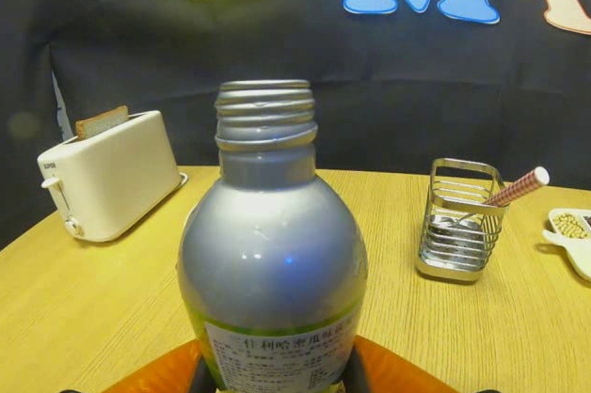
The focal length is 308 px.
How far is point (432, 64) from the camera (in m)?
0.42
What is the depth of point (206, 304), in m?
0.08
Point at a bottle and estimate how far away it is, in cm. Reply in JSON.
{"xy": [272, 263], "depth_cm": 7.2}
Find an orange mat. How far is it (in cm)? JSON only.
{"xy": [155, 380], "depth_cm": 9.3}
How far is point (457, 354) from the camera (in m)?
0.18
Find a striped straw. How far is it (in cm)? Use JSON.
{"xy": [519, 186], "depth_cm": 16.0}
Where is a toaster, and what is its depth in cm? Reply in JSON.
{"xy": [112, 173], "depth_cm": 37.8}
